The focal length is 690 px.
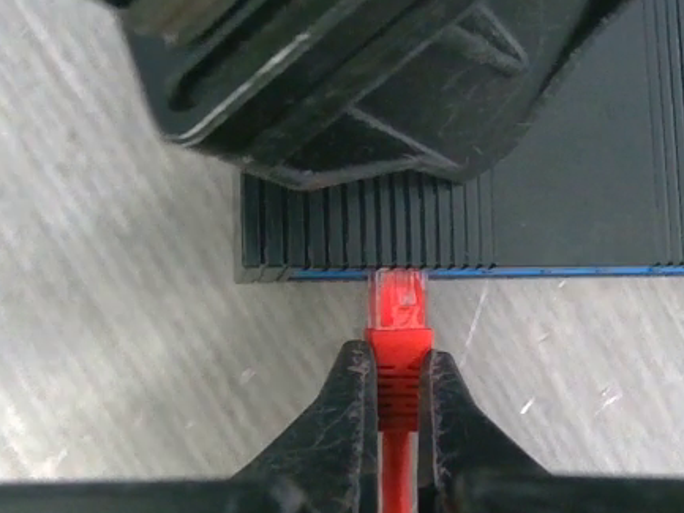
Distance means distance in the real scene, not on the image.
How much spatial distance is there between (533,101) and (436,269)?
0.041 m

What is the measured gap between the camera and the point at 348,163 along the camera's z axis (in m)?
0.092

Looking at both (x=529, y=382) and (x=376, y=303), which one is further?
(x=529, y=382)

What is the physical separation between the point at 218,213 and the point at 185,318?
2.4 cm

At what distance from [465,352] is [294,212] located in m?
0.056

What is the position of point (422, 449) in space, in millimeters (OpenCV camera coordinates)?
(11, 26, 90)

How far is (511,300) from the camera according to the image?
0.535 feet

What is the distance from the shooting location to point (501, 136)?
0.377ft

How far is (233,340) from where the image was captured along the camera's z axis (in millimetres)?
151

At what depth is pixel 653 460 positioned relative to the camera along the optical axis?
164 mm

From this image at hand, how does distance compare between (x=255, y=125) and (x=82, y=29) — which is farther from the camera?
(x=82, y=29)

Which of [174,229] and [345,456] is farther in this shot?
[174,229]

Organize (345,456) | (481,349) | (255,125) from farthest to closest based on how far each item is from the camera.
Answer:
(481,349)
(345,456)
(255,125)

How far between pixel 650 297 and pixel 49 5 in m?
0.156

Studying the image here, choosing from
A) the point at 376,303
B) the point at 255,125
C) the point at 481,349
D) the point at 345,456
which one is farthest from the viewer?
the point at 481,349

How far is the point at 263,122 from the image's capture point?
0.203ft

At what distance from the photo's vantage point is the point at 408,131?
4.00 inches

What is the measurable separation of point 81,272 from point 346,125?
82 mm

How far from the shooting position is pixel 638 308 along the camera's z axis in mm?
169

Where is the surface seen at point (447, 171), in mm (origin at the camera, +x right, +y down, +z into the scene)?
(19, -15, 121)

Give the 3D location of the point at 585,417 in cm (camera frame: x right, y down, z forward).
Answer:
(6.1, 4.0, 16.3)

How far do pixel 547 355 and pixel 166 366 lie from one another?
0.088 m

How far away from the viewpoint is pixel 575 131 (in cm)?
14.0
